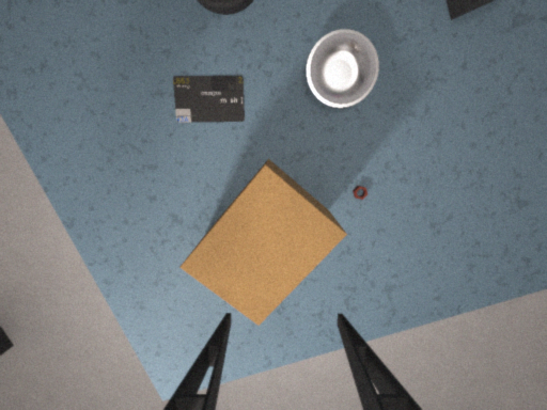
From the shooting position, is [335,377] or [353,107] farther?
[335,377]

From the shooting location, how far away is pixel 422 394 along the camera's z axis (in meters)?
1.54

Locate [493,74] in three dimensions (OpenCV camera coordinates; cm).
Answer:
(26.3, -15.7, 31.8)

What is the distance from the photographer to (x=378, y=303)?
0.39 m

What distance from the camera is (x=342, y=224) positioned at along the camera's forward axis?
363 mm

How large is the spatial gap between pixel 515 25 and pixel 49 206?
1.72 m

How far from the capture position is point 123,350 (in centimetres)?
149.6

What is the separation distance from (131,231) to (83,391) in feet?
6.07

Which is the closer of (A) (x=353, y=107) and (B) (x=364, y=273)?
(A) (x=353, y=107)

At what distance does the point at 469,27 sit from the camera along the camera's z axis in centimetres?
30.7

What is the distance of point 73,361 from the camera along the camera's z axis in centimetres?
151.7

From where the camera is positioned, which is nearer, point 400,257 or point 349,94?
point 349,94

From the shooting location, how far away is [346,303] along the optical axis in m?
0.39

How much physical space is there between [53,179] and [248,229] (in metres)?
0.29

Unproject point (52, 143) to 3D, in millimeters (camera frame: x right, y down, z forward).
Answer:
(-286, -80, 343)

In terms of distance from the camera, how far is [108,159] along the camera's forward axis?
0.35m

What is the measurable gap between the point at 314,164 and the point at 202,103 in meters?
0.16

